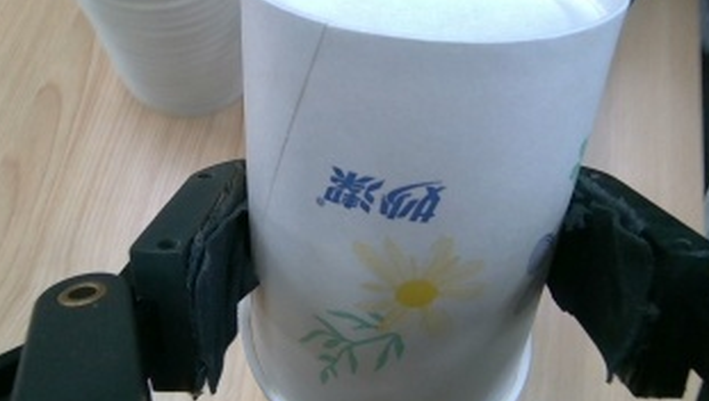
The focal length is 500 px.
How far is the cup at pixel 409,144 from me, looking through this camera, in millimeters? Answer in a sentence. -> The camera is separated from the cup at pixel 409,144 by 54 mm.
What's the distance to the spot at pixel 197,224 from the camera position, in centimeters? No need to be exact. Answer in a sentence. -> The spot at pixel 197,224 has a depth from the camera of 7 cm.
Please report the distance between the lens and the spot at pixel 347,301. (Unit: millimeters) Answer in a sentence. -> In camera coordinates, the spot at pixel 347,301 has a depth of 68 mm.
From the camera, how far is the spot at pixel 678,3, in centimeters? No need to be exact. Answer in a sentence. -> The depth of the spot at pixel 678,3 is 31 cm.
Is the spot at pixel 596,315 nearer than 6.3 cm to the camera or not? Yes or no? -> no
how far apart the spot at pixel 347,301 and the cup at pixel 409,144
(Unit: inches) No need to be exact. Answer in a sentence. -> As the crow flies, the spot at pixel 347,301 to the cup at pixel 409,144 is 1 in.
